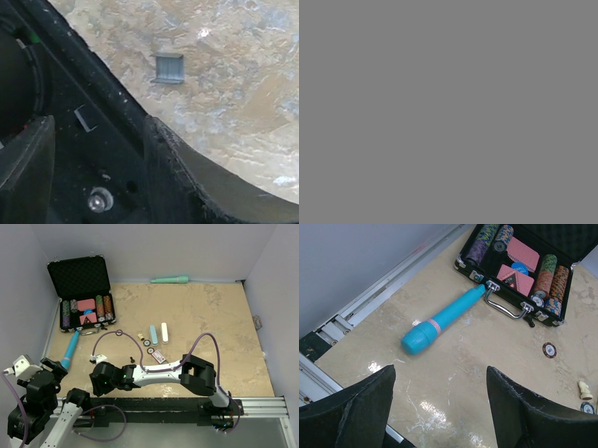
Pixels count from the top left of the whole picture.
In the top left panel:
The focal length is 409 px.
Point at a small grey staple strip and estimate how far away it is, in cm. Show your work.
Pixel: (168, 68)
Endpoints: (168, 83), (170, 54)
Size in the image = sqrt((170 - 168)^2 + (83 - 54)^2) = 29 px
Physical size: about 1.4 cm
Distance from the camera = focal length * physical size / size in the image = 409 * 1.4 / 29 = 19.7 cm
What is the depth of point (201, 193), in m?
0.08
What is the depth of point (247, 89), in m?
0.17
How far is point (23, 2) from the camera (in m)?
0.22
